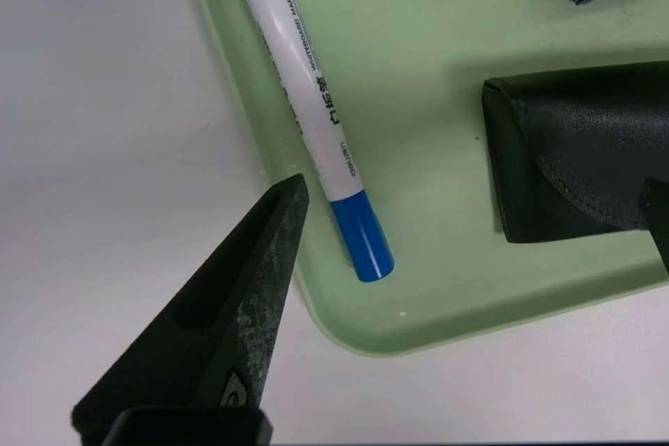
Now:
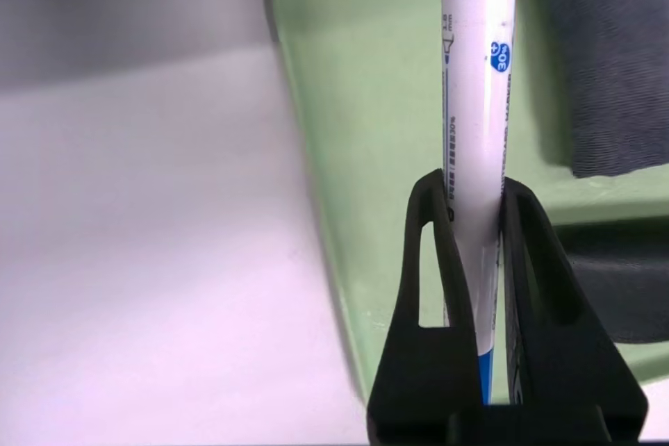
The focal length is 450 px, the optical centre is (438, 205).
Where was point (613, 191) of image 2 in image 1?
[631, 32]
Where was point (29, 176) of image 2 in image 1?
out of view
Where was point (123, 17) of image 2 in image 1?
out of view
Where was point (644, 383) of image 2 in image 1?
[663, 285]
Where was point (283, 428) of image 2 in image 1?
hidden
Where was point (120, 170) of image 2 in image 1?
out of view
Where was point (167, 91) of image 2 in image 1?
out of view
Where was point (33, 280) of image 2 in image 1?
out of view
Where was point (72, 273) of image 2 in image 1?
out of view
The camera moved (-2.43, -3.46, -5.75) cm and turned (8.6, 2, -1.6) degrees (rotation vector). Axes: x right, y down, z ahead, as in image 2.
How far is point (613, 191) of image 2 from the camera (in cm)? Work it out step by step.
In image 1: (631, 32)
Lens distortion: small
Without the rotation = (631, 32) rotated by (-8.6, -2, 1.6) degrees = (608, 112)
Parallax in y = 112 - 191 = -79 px
Pixels from centre = 112 - 205 = -93 px
Depth = (focal length * move down - pixels from centre * move ahead) / parallax = (450 * (-3.46) - (-93) * (-5.75)) / (-79) = (-1557 - 534.75) / (-79) = -2091.75 / (-79) = 26.5 cm
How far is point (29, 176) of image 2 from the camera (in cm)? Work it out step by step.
In image 1: out of view, so can't triangulate
Depth by eye ≈ 21.8 cm
